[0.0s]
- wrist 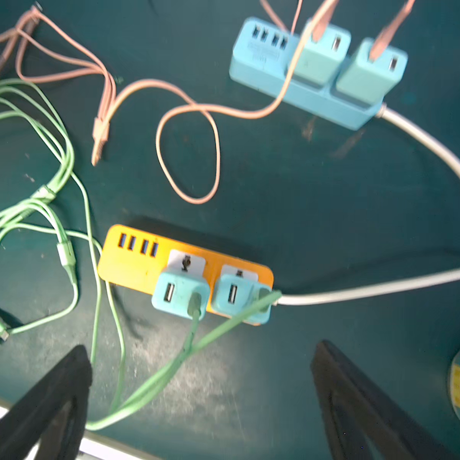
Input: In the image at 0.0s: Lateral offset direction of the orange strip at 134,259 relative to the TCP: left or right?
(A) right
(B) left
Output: (B)
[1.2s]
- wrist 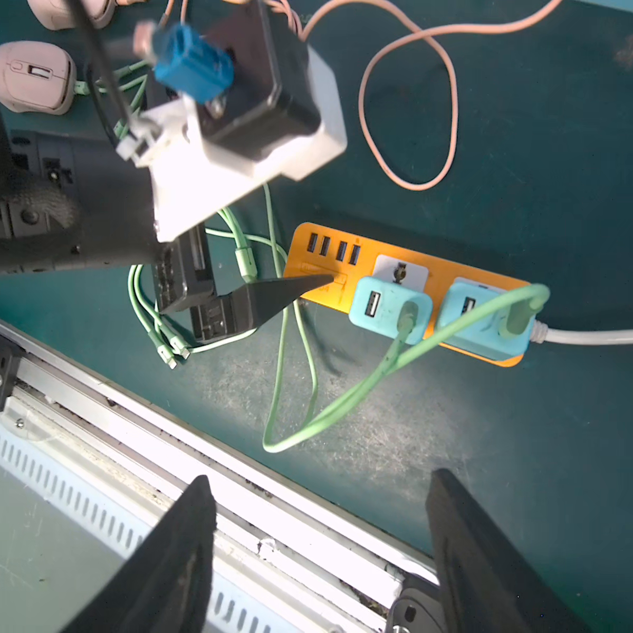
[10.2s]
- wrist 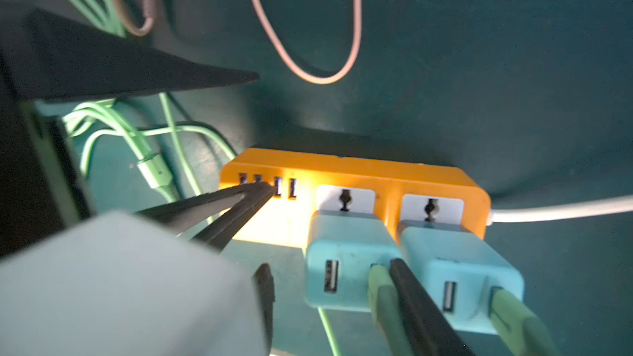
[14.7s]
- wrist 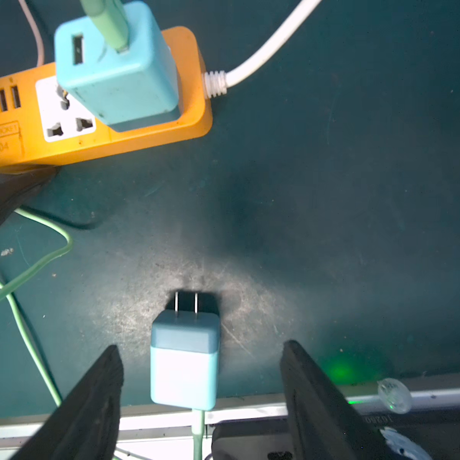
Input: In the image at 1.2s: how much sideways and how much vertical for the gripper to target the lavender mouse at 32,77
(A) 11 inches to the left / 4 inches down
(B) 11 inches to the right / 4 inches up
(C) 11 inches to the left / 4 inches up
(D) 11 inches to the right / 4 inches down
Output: (C)
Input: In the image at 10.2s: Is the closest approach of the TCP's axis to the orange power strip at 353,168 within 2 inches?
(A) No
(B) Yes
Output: (B)
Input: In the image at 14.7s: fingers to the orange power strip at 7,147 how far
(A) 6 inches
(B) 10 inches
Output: (A)
